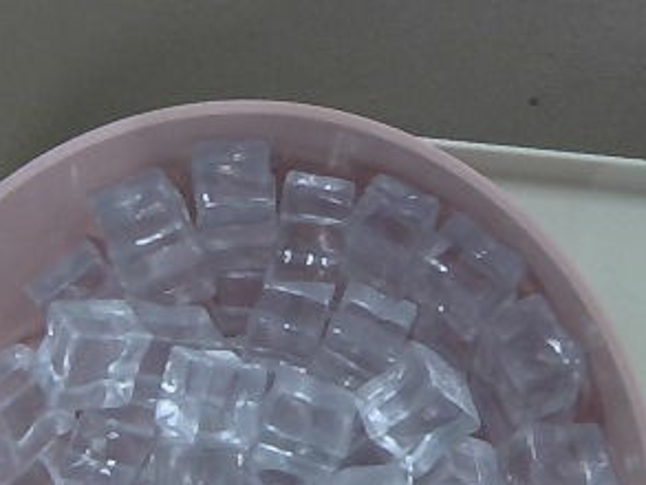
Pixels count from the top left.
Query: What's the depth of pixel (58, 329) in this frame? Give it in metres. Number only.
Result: 0.287
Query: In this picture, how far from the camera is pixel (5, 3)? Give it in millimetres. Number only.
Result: 374
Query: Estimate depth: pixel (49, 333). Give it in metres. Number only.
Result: 0.289
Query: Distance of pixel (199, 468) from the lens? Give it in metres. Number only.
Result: 0.286
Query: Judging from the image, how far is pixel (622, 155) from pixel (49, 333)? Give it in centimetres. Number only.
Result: 18.5
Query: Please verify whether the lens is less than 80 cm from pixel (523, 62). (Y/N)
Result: Y
